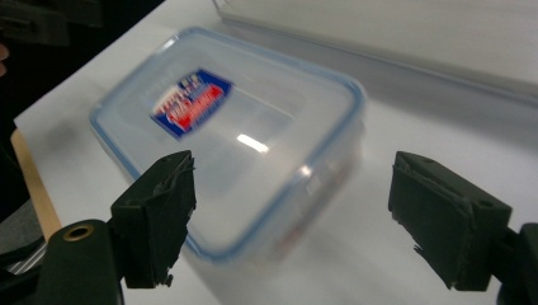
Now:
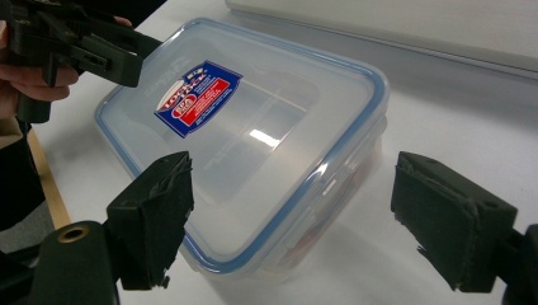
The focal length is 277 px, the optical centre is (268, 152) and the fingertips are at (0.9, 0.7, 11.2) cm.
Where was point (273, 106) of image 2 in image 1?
[262, 112]
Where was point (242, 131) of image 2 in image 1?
[233, 135]
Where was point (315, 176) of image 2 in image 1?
[301, 176]
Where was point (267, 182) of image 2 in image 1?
[256, 182]
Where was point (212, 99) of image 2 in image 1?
[206, 105]
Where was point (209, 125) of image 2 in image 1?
[204, 129]
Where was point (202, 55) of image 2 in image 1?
[196, 62]
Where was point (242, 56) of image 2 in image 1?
[234, 65]
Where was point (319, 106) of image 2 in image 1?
[304, 112]
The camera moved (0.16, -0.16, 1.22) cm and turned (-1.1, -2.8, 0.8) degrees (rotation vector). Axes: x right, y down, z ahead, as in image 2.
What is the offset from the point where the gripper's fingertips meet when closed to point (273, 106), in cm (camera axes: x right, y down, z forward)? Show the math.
In image 1: (262, 112)
Lens distortion: small
Corrected for the turn = (262, 112) rotated by (1.1, 2.8, -0.8) degrees = (275, 107)
Disparity in x = 275 - 273 = 2 px, too small to triangulate
Depth ≈ 16.5 cm
Right of the camera = (x - centre x) × depth / focal length = (273 - 268) × 16.5 / 277 = 0.3 cm
Down from the camera = (y - centre y) × depth / focal length = (106 - 152) × 16.5 / 277 = -2.7 cm
From the fingertips = (right, down, depth) - fingertips = (0.3, -2.7, 16.5) - (0.9, 0.7, 11.2) = (-0.6, -3.4, 5.3) cm
Is that point where the fingertips would close? no
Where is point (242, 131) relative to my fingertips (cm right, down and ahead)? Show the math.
In image 1: (233, 135)
Lens distortion: small
Corrected for the turn = (233, 135) rotated by (1.1, 2.8, -0.8) degrees = (246, 130)
Disparity in x = 246 - 242 = 4 px, too small to triangulate
Depth ≈ 16.4 cm
Right of the camera = (x - centre x) × depth / focal length = (242 - 268) × 16.4 / 277 = -1.5 cm
Down from the camera = (y - centre y) × depth / focal length = (131 - 152) × 16.4 / 277 = -1.2 cm
From the fingertips = (right, down, depth) - fingertips = (-1.5, -1.2, 16.4) - (0.9, 0.7, 11.2) = (-2.4, -1.9, 5.2) cm
Is that point where the fingertips would close? no
